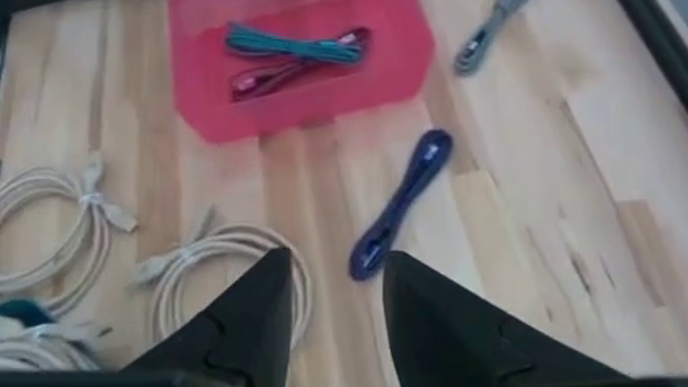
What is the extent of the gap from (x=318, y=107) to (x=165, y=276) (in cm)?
22.1

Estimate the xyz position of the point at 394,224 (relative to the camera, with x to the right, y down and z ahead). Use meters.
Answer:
(0.044, 0.028, 0.470)

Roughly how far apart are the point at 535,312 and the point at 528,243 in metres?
0.060

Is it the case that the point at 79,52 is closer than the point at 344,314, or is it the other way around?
the point at 344,314

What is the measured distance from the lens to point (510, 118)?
0.518m

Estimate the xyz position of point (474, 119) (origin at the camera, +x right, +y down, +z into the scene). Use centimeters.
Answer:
(12.7, -7.3, 52.1)

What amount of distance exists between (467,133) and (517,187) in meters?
0.071

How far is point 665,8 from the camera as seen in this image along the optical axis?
550 mm

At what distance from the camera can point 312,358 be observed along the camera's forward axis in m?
0.432

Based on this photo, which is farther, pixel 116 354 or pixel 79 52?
pixel 79 52

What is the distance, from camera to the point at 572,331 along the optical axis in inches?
16.90

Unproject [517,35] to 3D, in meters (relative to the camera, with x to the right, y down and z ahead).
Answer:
(0.184, -0.169, 0.562)

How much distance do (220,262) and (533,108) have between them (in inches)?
13.38

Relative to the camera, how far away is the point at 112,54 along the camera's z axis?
0.600 meters

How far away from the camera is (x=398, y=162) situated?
1.663 feet

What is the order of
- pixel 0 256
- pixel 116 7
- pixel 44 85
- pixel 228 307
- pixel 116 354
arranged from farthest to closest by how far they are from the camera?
pixel 116 7, pixel 44 85, pixel 0 256, pixel 116 354, pixel 228 307

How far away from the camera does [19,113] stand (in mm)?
572

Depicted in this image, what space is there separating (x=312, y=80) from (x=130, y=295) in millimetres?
288

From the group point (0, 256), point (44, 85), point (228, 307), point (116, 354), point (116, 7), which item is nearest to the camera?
point (228, 307)

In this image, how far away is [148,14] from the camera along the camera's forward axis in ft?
2.050

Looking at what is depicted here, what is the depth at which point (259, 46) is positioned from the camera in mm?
561

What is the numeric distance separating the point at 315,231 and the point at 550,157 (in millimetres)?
230
